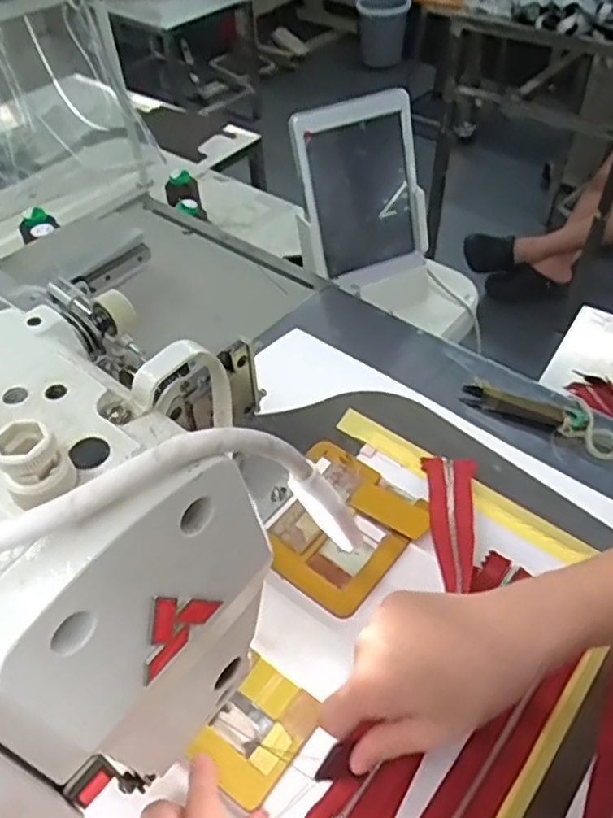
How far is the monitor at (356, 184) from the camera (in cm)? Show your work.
Endpoints: (345, 101), (374, 266)
Actual span ≈ 20.3 cm
Apparent span = √((374 - 345)² + (266 - 101)²) = 168 px
Focal length ≈ 650 px
Distance = focal length × actual span / apparent span = 650 × 20.3 / 168 = 78.5 cm
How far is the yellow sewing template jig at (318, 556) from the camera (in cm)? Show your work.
Endpoints: (378, 472), (301, 592)
Actual span ≈ 10.7 cm
Apparent span = √((378 - 301)² + (592 - 472)²) = 143 px
Distance = focal length × actual span / apparent span = 650 × 10.7 / 143 = 48.6 cm
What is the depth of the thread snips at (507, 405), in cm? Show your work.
Endpoints: (462, 388), (563, 422)
Actual span ≈ 9.3 cm
Apparent span = √((563 - 462)² + (422 - 388)²) = 107 px
Distance = focal length × actual span / apparent span = 650 × 9.3 / 107 = 56.5 cm
